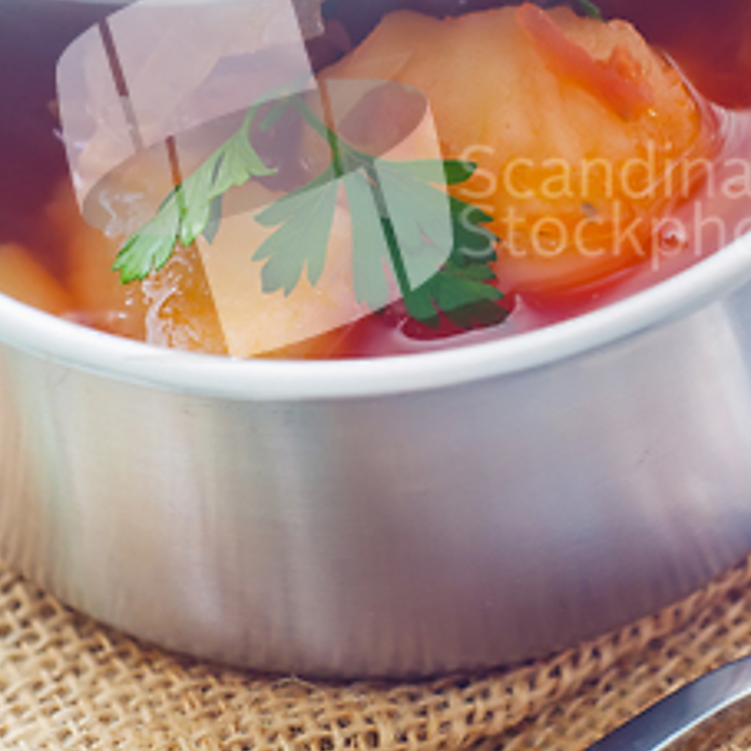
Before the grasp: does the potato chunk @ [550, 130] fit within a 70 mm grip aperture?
yes

